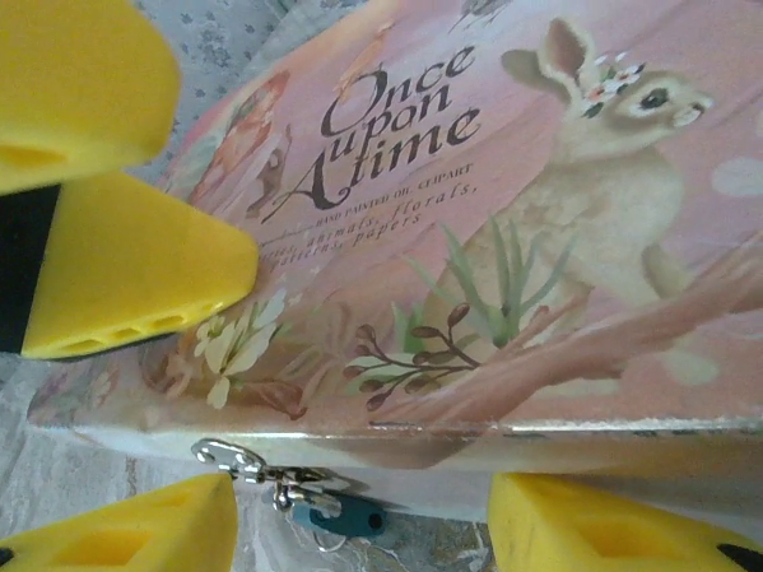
1. The hasp seen at (243, 464) left of the gripper?
Yes
2. left/right + up/down from the tool axis to the padlock seen at (339, 521)
Use mm. Just the number. Count right and up as positive.
[-6, -48]
3. how far away is the padlock seen at (339, 521) from the camera in this shot
Use mm. Just the number.
146
4. How far ahead of your fingertips is the hasp seen at (243, 464), counting only the way the gripper faces, in mm? Just the number.
20
